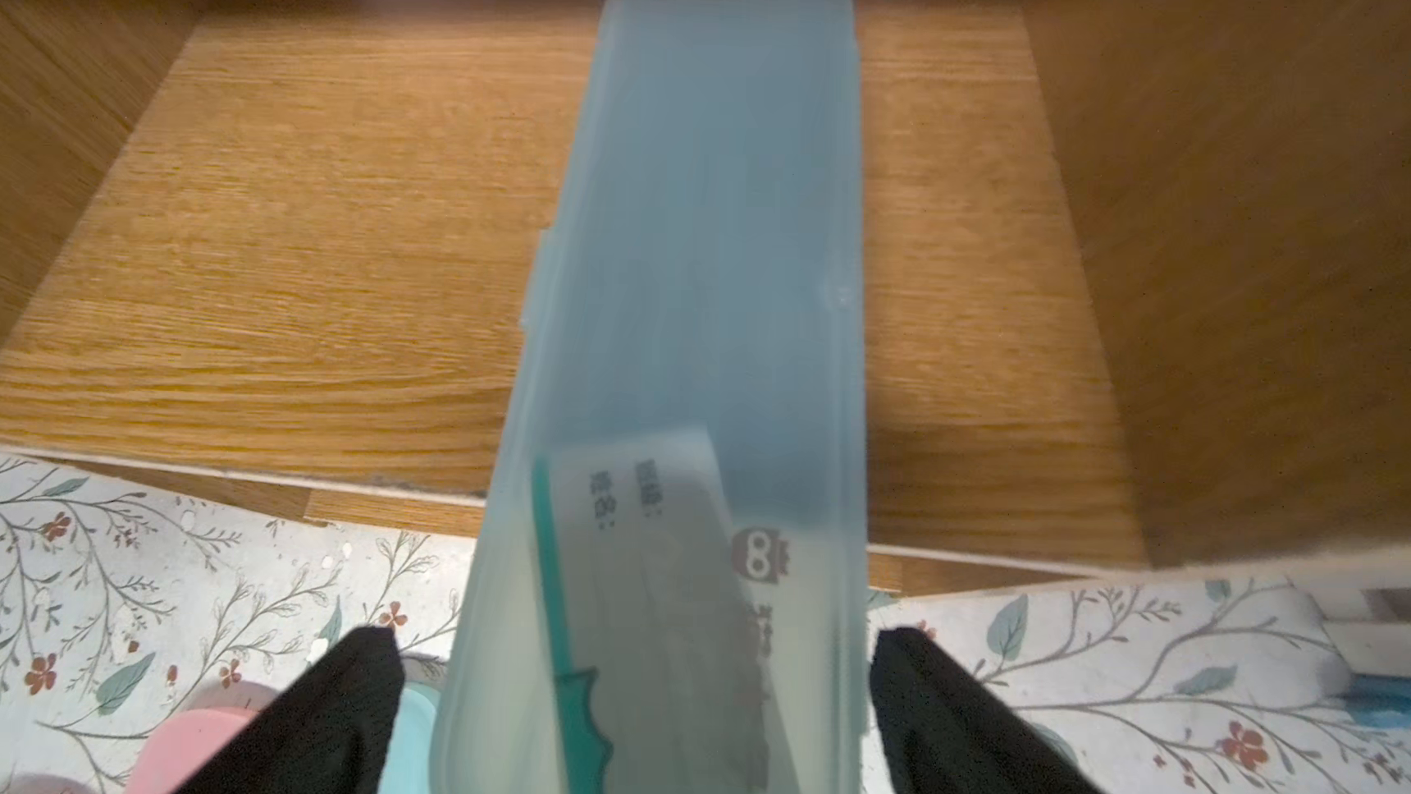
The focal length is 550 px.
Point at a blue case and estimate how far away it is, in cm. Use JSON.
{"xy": [654, 712], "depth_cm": 9.4}
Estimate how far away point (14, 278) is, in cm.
16.6
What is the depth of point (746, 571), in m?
0.102
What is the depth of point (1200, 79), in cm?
11.0
